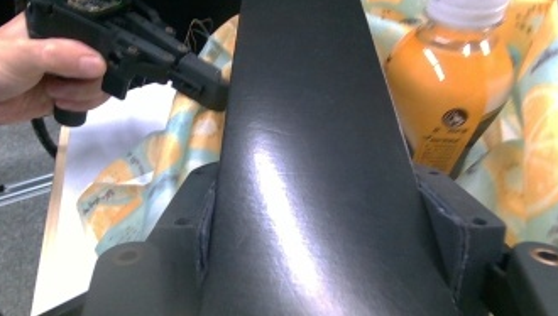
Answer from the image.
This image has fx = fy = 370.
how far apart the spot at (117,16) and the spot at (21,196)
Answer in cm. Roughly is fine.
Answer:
126
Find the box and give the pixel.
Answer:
(311,174)
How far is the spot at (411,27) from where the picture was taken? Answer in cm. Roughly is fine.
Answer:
22
